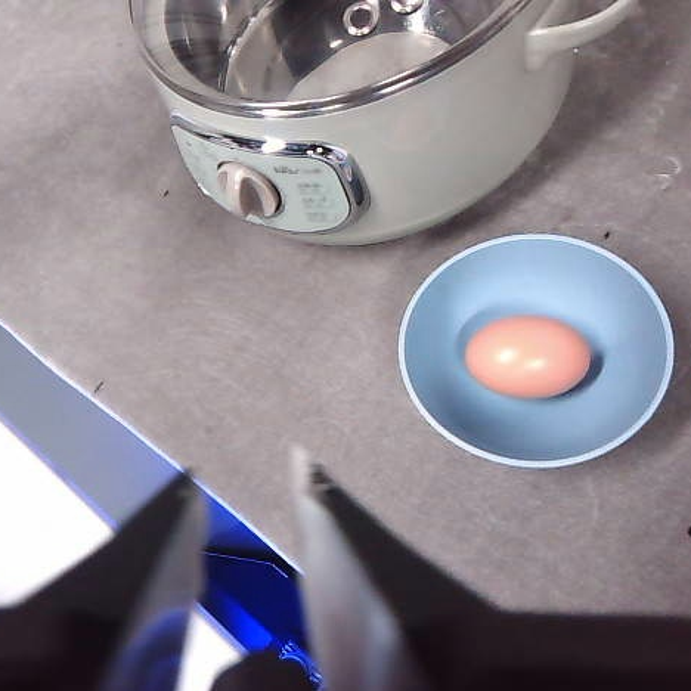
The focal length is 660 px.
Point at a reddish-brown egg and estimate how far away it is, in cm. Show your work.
Pixel: (527, 356)
Endpoints: (528, 315), (528, 397)
Apparent size = 397 - 315 = 82 px
Actual size ≈ 4.4 cm
Distance from the camera = focal length * actual size / apparent size = 660 * 4.4 / 82 = 35.4 cm
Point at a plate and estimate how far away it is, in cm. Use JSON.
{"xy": [626, 296], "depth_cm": 32.5}
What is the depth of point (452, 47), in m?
0.299
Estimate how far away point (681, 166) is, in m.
0.386
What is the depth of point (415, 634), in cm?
7.0
